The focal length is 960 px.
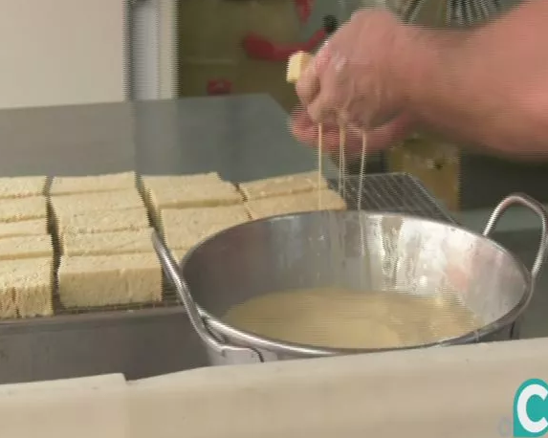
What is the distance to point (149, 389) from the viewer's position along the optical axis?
1.61 ft

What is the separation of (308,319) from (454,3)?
44.1 inches

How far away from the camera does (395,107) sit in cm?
73

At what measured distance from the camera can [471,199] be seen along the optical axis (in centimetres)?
189

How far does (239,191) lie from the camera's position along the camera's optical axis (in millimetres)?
1064

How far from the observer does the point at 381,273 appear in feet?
2.57

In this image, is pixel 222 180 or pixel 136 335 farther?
pixel 222 180

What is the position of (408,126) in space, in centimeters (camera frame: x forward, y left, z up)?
(78, -11, 7)

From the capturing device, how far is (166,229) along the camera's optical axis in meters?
0.94

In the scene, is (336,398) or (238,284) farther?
(238,284)

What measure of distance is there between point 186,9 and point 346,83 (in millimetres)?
1270

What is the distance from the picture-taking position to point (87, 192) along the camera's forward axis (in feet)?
3.45

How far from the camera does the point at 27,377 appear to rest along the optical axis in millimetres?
747

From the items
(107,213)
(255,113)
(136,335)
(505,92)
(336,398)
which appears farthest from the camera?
(255,113)

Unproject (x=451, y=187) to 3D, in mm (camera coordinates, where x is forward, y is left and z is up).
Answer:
(1911, -352, 62)

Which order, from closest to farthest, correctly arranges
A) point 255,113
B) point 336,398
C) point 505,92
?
point 336,398, point 505,92, point 255,113

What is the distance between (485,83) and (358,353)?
232mm

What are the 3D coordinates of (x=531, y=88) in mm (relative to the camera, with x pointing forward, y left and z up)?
(637, -170, 86)

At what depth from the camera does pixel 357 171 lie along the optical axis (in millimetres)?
1091

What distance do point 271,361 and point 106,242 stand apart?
0.40 m

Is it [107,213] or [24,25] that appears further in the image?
[24,25]

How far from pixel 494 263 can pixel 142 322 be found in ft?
0.92

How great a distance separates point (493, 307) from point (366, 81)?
194 millimetres
